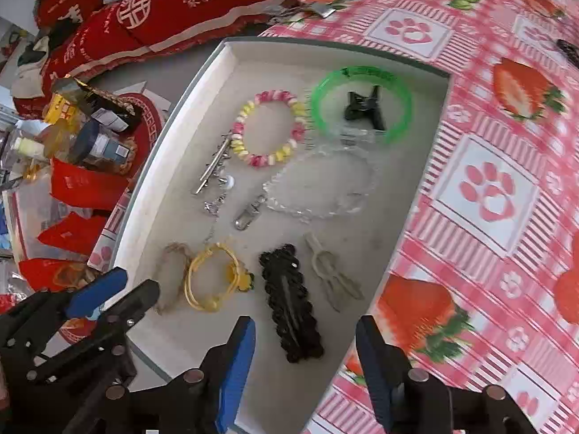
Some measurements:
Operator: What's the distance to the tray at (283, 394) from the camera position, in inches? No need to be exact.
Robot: About 7 inches
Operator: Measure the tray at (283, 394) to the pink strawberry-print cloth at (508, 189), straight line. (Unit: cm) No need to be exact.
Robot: About 23 centimeters
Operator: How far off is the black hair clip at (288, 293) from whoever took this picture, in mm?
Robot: About 183 millimeters
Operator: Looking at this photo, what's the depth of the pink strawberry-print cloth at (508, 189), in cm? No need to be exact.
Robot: About 16 centimeters
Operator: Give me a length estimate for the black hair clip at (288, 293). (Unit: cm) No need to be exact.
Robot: About 8 centimeters
